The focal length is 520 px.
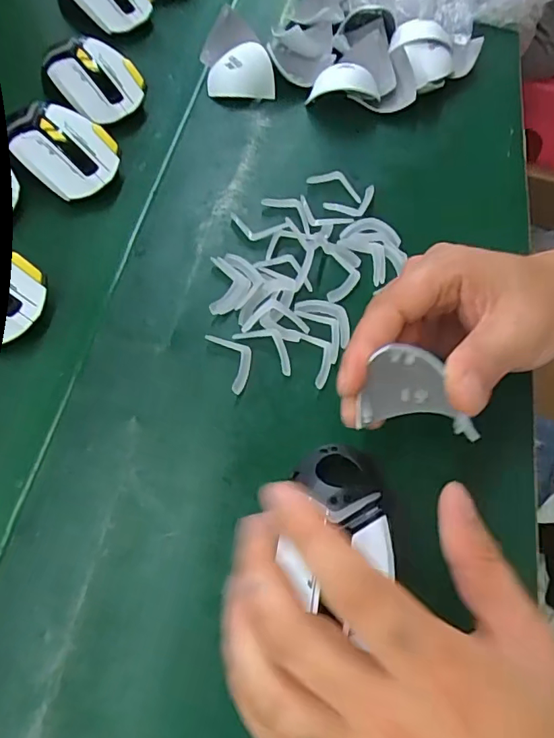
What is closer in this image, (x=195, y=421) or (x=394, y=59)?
(x=195, y=421)

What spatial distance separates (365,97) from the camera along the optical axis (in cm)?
44.9

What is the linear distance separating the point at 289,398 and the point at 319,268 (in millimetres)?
108

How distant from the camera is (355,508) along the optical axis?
274mm

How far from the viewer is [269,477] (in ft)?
1.034

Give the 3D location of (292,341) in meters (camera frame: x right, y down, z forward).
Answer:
(0.010, -0.019, 0.355)

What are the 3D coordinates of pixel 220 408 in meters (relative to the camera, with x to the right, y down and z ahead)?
(-0.037, 0.025, 0.331)

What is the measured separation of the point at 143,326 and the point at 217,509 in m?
0.137

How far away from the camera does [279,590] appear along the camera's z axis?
197 millimetres

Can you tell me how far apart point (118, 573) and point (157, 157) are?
32.8 cm

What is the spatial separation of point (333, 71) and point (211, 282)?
231 millimetres

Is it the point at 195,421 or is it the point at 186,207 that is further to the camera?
the point at 186,207

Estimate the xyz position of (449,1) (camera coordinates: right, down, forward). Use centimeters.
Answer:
(16.7, -35.6, 49.9)

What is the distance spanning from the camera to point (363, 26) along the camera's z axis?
1.615ft

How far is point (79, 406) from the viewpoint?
13.07 inches

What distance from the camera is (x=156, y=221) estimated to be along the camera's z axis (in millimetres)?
396

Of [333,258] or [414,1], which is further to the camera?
[414,1]

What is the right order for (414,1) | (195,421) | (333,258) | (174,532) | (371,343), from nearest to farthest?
(371,343), (174,532), (195,421), (333,258), (414,1)

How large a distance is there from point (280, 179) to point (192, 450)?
0.235m

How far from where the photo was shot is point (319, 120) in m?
0.454

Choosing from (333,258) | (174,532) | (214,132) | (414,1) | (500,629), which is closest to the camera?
(500,629)

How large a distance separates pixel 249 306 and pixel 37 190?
0.191 meters

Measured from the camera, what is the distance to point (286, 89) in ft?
1.518
